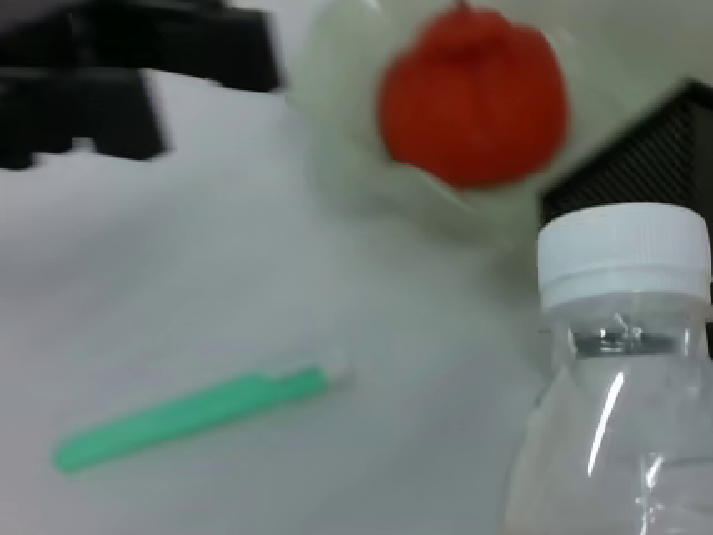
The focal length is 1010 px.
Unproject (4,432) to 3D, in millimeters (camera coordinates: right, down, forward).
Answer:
(-149, 70, 437)

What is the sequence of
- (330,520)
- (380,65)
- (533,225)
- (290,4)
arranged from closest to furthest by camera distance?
(330,520), (533,225), (380,65), (290,4)

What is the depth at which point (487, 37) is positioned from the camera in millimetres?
448

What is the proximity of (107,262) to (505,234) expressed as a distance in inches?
7.76

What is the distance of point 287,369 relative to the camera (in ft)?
1.383

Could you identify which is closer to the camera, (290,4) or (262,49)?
(262,49)

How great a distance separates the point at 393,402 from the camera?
1.325 feet

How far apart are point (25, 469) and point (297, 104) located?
19.8cm

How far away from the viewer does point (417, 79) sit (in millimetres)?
459

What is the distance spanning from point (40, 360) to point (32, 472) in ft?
0.204

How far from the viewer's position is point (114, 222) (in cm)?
52.2

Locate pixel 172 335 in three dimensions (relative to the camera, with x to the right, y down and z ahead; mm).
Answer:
(-83, 31, 457)

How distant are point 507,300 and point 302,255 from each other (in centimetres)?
10.3

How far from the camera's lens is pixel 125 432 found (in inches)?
16.39

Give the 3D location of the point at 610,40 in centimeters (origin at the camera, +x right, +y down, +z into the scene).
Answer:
(12.8, -11.4, 51.1)

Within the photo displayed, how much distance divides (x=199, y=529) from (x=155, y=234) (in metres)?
0.177

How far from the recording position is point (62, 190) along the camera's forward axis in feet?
1.805

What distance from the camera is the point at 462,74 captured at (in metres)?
0.452

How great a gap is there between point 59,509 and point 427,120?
226 millimetres

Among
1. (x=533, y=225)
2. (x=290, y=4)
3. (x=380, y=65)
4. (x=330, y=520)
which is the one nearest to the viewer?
(x=330, y=520)

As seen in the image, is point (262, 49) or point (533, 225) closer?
point (262, 49)

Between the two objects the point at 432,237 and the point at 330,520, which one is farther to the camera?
the point at 432,237

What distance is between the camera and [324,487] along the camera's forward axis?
0.382m
